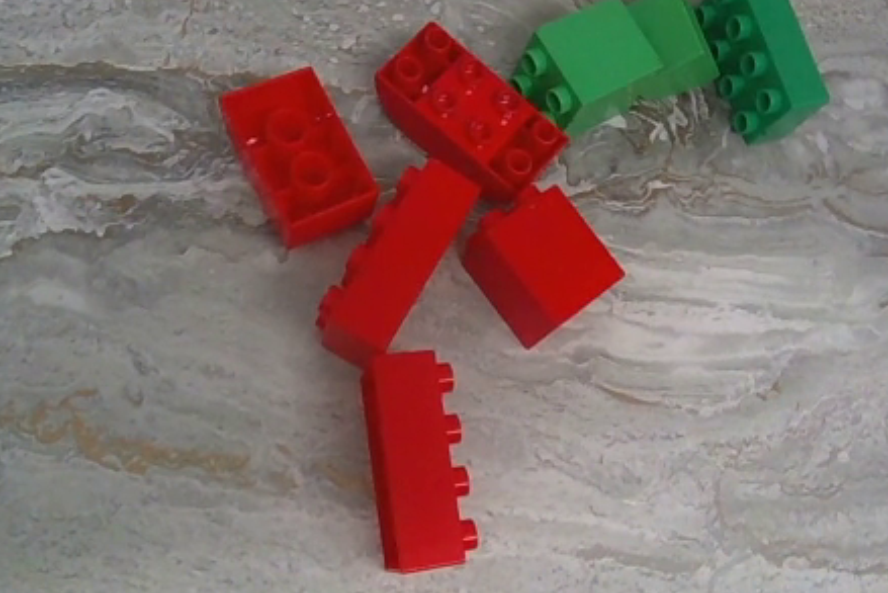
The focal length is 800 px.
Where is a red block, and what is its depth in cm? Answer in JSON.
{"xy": [310, 177], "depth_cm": 24.9}
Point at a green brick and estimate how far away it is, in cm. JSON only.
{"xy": [773, 86], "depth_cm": 30.2}
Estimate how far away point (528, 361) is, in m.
0.280
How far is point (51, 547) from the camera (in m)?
0.226
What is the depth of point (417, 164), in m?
0.283
